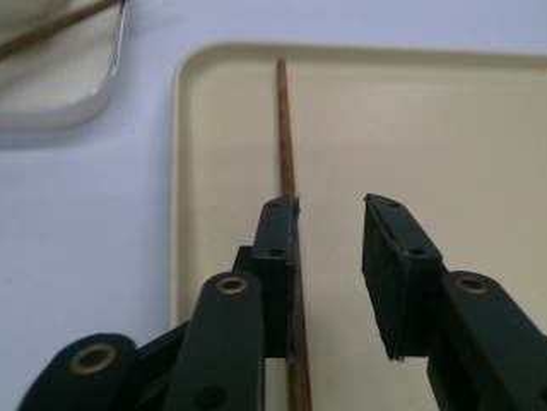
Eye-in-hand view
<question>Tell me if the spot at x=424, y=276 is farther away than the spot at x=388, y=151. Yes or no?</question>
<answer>No</answer>
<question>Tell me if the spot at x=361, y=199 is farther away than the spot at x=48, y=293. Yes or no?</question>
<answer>Yes</answer>
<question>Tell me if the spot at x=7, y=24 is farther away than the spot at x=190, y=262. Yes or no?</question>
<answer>Yes</answer>
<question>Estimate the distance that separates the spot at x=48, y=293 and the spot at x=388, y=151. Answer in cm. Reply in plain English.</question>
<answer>About 15.3 cm.</answer>
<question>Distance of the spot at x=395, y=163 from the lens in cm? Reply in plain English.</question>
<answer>About 17.6 cm from the camera.</answer>
